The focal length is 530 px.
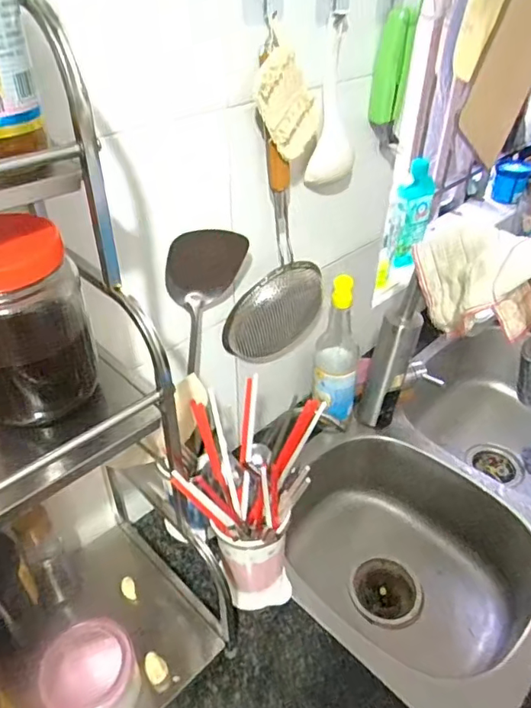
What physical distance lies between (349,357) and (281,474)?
0.987 ft

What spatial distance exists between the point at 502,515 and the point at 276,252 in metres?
0.512

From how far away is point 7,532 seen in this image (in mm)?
523

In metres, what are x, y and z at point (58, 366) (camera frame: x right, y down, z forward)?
(-0.153, 0.009, 0.389)

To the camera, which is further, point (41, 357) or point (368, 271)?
point (368, 271)

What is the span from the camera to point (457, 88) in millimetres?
1015

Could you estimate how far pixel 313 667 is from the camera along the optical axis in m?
0.593

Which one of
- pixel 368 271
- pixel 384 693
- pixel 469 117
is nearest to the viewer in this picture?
pixel 384 693

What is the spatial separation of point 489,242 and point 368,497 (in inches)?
19.96

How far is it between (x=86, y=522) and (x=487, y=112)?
4.083ft

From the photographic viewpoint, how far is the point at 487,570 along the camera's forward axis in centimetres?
81.2

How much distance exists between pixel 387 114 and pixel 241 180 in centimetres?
24.8

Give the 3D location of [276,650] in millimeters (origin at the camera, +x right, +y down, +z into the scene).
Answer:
(13, 341, 605)

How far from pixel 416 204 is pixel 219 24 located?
0.606m

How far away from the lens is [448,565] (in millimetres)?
861

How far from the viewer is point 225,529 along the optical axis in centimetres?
53.2

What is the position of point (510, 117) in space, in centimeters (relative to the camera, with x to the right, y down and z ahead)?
(56.1, -54.0, 120.3)

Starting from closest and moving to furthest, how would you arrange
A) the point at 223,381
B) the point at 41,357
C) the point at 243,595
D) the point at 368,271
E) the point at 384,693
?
the point at 41,357
the point at 384,693
the point at 243,595
the point at 223,381
the point at 368,271

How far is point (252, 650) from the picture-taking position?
605 millimetres

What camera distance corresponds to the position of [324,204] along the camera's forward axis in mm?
763

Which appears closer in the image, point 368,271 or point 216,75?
point 216,75

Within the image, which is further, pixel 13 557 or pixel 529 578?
pixel 529 578

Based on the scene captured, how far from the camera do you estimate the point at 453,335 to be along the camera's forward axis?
2.305 feet
